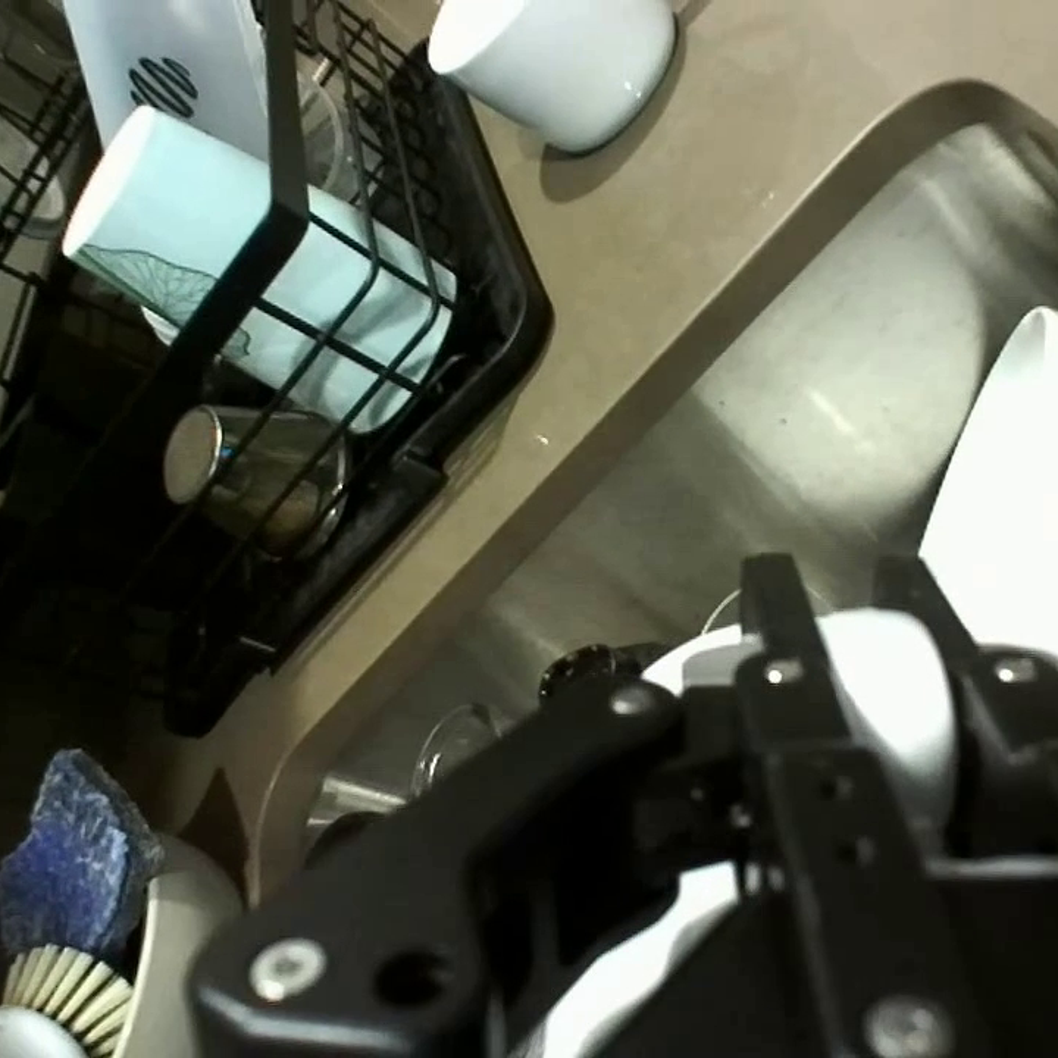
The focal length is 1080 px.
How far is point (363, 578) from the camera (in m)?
0.464
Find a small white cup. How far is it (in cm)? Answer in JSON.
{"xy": [562, 60], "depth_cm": 42.7}
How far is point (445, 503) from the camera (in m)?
0.438
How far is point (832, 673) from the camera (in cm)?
13.1
